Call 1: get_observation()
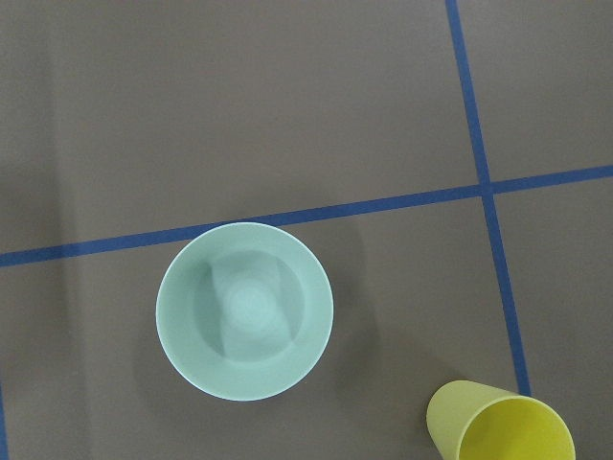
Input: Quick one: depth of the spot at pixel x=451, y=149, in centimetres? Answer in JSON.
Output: {"estimate_cm": 36.4}
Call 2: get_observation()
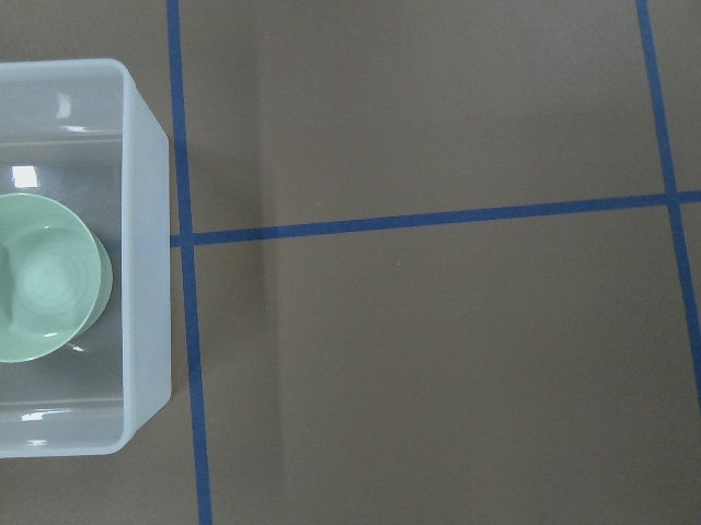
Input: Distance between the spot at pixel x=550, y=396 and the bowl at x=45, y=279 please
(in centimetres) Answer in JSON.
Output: {"estimate_cm": 40.4}
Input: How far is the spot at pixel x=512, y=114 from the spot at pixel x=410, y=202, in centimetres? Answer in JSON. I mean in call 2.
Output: {"estimate_cm": 11.3}
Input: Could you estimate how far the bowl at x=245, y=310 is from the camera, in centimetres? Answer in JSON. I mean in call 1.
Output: {"estimate_cm": 33.9}
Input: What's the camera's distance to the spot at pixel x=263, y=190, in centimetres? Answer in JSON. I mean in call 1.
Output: {"estimate_cm": 34.9}
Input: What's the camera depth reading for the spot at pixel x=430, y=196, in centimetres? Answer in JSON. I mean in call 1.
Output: {"estimate_cm": 35.9}
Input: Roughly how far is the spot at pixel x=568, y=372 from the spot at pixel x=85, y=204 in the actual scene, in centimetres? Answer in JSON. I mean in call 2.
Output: {"estimate_cm": 40.3}
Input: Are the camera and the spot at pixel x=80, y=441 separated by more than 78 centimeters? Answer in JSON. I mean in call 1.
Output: {"estimate": false}
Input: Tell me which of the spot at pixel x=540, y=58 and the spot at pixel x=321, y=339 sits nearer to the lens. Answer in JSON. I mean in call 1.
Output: {"estimate": "spot at pixel x=321, y=339"}
